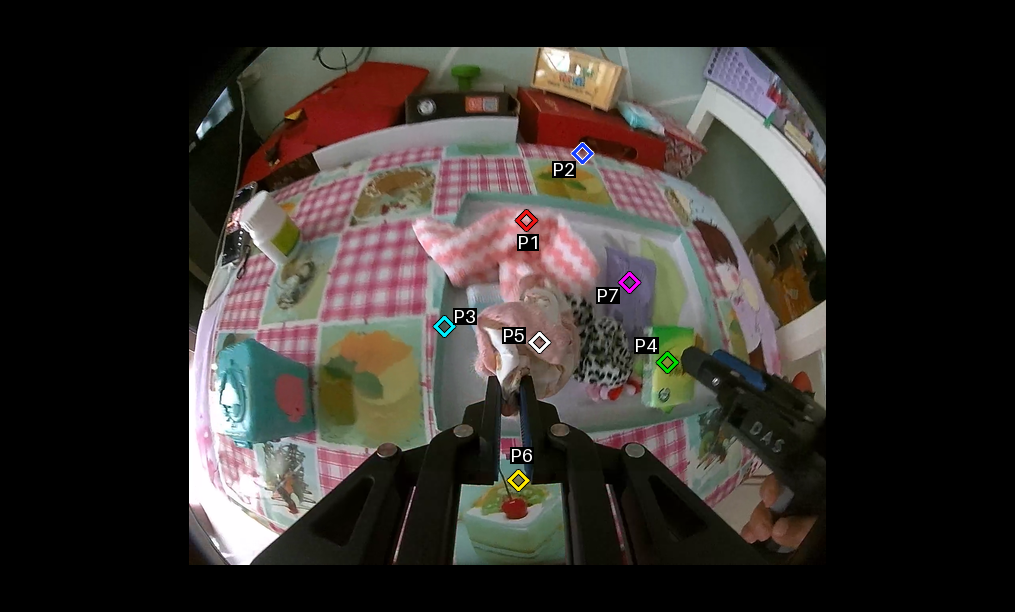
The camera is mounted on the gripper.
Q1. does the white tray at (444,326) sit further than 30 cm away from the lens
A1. Nope.

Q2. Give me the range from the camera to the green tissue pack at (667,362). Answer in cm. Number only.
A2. 15.6

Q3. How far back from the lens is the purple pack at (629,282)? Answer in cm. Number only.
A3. 20.7

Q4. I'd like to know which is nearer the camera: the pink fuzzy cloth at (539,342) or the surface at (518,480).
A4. pink fuzzy cloth at (539,342)

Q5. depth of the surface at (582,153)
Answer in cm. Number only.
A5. 33.9

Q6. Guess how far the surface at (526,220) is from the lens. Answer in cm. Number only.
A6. 18.7

